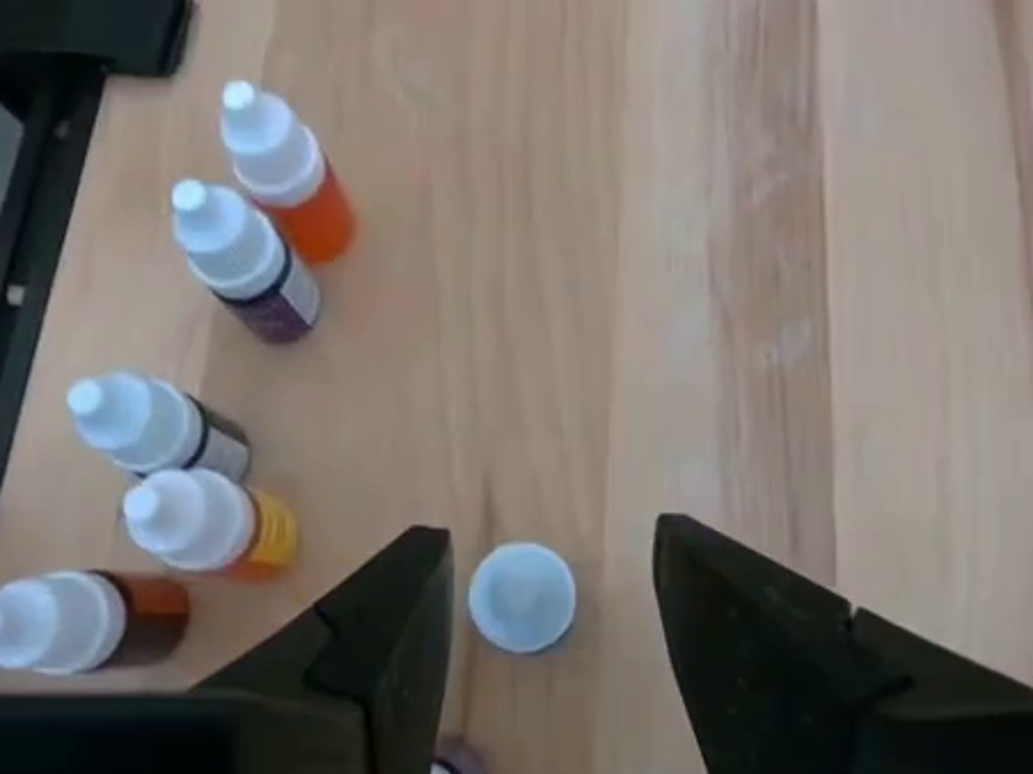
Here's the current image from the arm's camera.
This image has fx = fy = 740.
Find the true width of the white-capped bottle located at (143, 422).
0.7 inches
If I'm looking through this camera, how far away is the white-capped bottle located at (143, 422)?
5.0 inches
